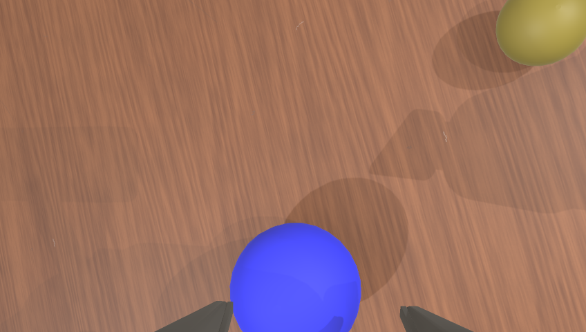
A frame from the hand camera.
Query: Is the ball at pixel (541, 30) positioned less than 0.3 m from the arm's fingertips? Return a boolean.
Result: True
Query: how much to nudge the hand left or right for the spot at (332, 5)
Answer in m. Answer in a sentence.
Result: The lateral offset of the spot at (332, 5) from the gripper fingertips is 0.014 m right.
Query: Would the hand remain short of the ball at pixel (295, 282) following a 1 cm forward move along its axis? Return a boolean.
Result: True
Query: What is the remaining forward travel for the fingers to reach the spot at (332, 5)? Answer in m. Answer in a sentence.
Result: For the fingertips to be even with the spot at (332, 5), the arm must advance 0.122 m.
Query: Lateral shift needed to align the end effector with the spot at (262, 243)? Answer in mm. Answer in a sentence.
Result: With respect to the gripper tips, the lateral displacement of the spot at (262, 243) is 24 mm left.
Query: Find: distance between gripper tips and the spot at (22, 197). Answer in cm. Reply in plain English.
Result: Straight-line range from the fingertips to the spot at (22, 197): 25.0 cm.
